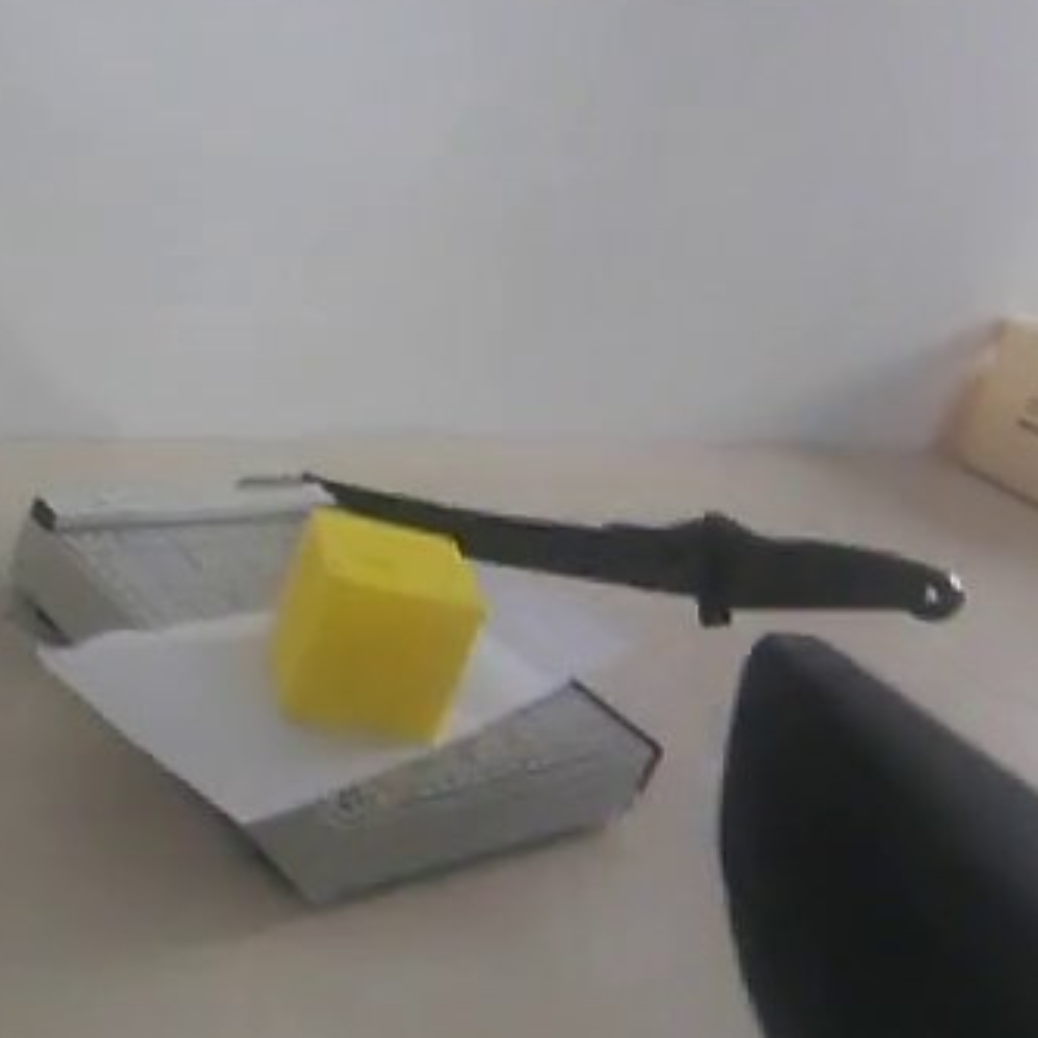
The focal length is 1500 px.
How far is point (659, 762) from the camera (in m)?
0.69
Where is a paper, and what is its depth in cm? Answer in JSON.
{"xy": [188, 690], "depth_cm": 54.9}
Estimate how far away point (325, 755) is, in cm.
53.8
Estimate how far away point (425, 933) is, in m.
0.53
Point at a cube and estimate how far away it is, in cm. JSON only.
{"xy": [384, 603], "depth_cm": 54.2}
